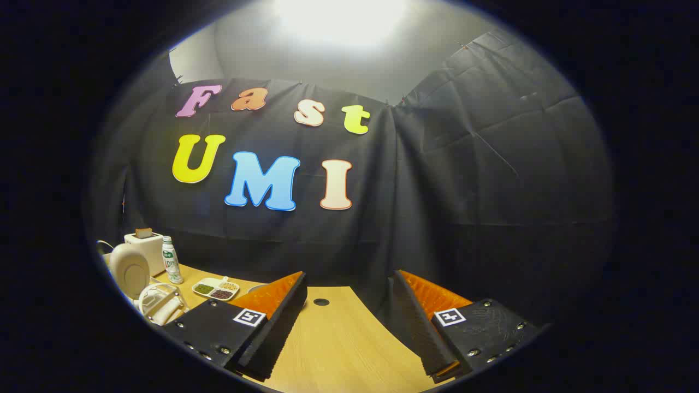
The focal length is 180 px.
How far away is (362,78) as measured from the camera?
45.43 inches

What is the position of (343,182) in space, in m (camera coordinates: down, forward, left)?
(-0.138, 0.986, 0.058)

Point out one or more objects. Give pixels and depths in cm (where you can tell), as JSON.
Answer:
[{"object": "divided snack dish", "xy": [216, 288], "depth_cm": 39.1}, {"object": "white toaster", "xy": [144, 245]}, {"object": "cream-coloured plate", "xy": [130, 270]}, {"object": "small bottle", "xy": [171, 261]}, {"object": "wooden table", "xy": [338, 338]}, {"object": "white dish rack", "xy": [159, 304]}]

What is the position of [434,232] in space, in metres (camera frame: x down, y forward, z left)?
(0.158, 0.792, -0.386)

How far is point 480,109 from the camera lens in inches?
20.24

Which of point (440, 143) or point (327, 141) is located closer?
point (440, 143)

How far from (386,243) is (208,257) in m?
0.942

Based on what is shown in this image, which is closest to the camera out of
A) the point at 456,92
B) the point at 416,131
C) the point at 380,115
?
the point at 456,92

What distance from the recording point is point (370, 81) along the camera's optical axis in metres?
1.177

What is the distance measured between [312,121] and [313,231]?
75.7 cm

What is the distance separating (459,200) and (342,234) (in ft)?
1.978

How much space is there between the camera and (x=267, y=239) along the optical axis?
2.502 feet

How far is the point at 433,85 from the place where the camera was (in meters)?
0.783

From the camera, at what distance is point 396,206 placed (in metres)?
1.003

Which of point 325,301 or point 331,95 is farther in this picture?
point 331,95

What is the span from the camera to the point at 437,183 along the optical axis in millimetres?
811

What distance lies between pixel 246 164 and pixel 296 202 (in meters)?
0.355

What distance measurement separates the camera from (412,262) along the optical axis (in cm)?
79.0
